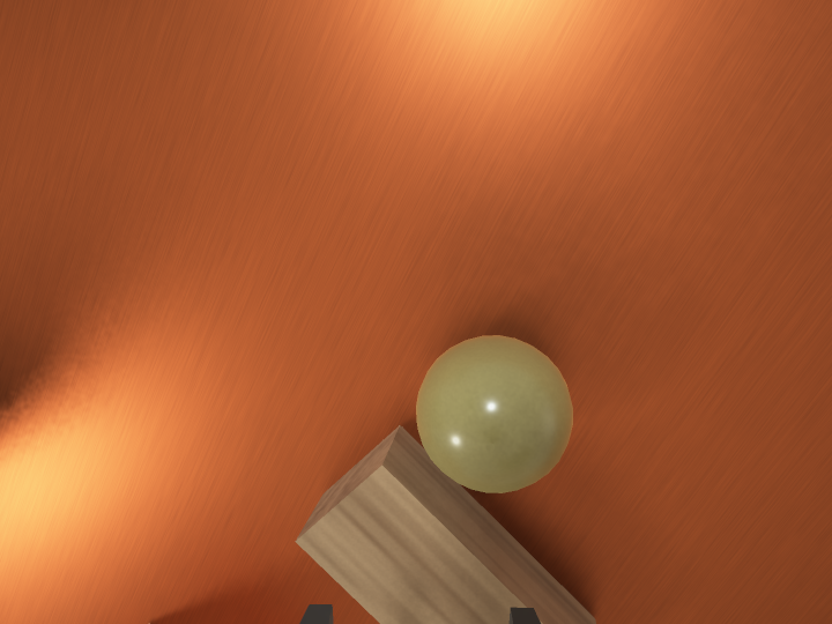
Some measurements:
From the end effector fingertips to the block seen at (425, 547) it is 3.1 inches.
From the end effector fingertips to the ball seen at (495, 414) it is 2.3 inches.
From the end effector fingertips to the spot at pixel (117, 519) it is 6.4 inches.
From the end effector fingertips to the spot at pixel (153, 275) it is 5.5 inches.
